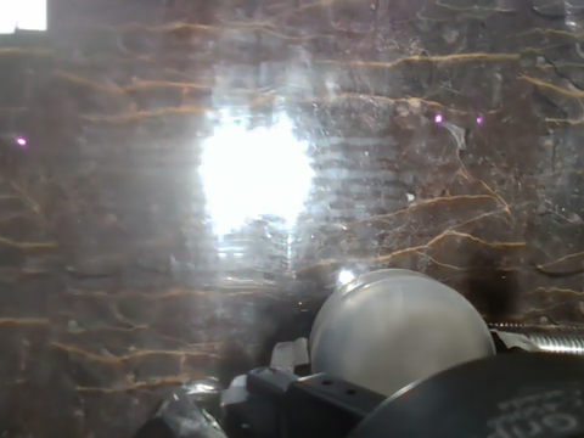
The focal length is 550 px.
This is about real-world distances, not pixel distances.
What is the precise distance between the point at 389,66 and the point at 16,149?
0.209m

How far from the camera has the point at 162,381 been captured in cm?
29.8

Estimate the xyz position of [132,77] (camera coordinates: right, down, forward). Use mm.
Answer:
(-87, -77, 304)

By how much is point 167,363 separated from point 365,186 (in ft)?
0.474

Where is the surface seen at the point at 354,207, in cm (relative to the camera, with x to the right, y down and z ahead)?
(3.5, -0.6, 30.5)

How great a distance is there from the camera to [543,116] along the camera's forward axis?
309mm

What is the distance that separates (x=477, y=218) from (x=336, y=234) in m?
0.079

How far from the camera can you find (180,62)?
12.00 inches

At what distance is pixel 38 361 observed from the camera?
29.6cm

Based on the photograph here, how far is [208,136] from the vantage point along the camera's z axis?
304 mm

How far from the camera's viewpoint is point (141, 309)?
0.299 meters

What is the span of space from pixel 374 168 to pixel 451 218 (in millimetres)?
51

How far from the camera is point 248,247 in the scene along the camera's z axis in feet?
0.991

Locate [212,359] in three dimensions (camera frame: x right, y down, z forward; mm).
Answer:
(-43, 76, 299)

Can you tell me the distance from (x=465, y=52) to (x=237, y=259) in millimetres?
172

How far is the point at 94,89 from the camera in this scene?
0.303 m

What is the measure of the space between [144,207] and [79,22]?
0.351ft

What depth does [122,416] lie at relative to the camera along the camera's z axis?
29.6 centimetres
